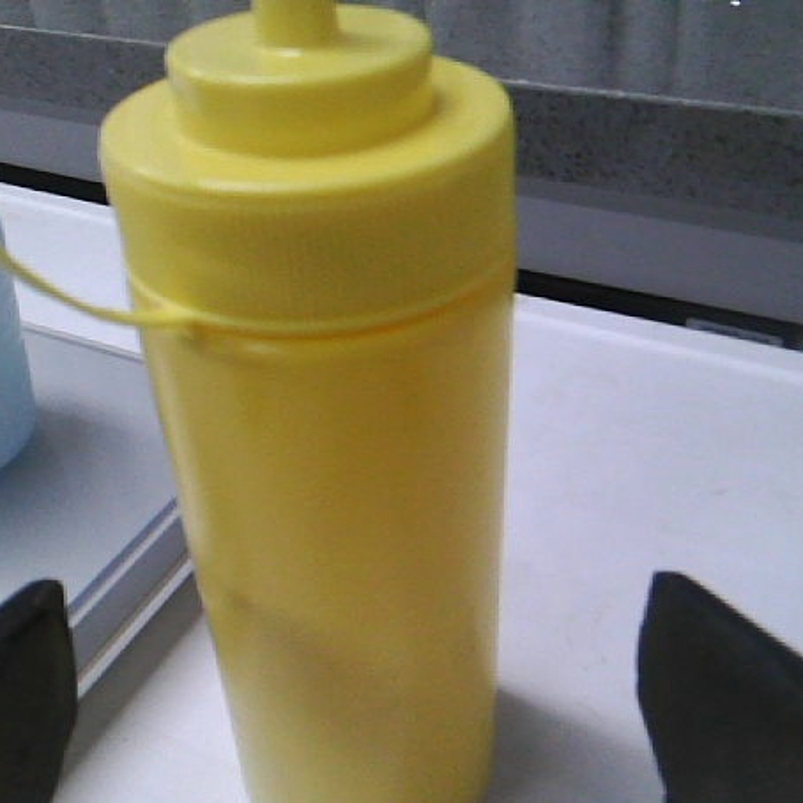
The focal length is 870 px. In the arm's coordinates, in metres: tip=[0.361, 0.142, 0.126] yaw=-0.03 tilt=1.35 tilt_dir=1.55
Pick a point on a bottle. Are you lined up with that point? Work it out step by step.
Bottle: pixel (312, 181)
Spot straight below the gripper: below the picture
Error right in the picture ≈ -0.005 m
Error up in the picture ≈ 0.025 m
Picture right, in the arm's axes = (cos(yaw), sin(yaw)) = (cos(-0.03), sin(-0.03)) = (1.000, -0.030)
Picture up, in the arm's axes = (-sin(yaw), cos(yaw)) = (0.030, 1.000)
Move = error right × picture right + error up × picture up = -0.005 × (1.000, -0.030) + 0.025 × (0.030, 1.000) = (-0.004, 0.025) m
Target = tip + move = (0.361, 0.142) + (-0.004, 0.025) = (0.357, 0.167) m
Length of the move = √((-0.004)² + 0.025²) = 0.025 m
Lined up (within 0.02 m)? 0.025 ≥ 0.02, so no
